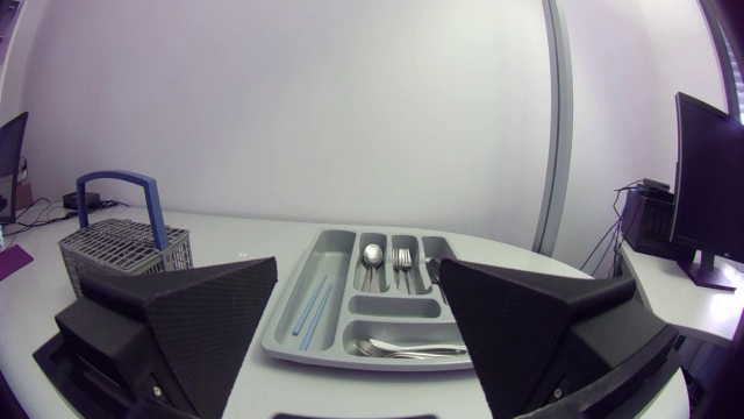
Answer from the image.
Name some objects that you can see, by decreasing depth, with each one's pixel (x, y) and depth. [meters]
1. metal fork: [401, 257], 0.537 m
2. metal knife: [433, 265], 0.532 m
3. metal spoon: [372, 257], 0.530 m
4. gray cutlery tray: [350, 314], 0.308 m
5. metal spoon: [440, 348], 0.286 m

